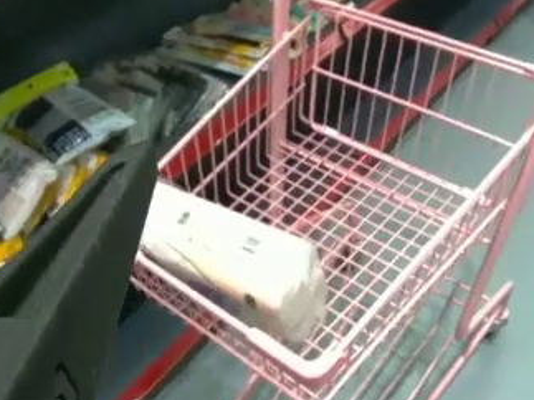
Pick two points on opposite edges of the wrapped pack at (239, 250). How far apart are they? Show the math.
Actual size ≈ 7.7 cm
Edge pixels: (222, 294), (252, 218)
Apparent size = √((252 − 222)² + (294 − 218)²) = 82 px
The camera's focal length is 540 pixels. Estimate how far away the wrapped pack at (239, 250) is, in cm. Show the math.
Depth = focal length × actual size / apparent size = 540 × 7.7 / 82 = 50.7 cm
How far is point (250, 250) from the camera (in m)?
0.514
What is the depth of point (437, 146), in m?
1.594
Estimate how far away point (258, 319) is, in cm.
52.6
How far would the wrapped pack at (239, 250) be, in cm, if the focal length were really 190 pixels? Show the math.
Depth = focal length × actual size / apparent size = 190 × 7.7 / 82 = 17.8 cm
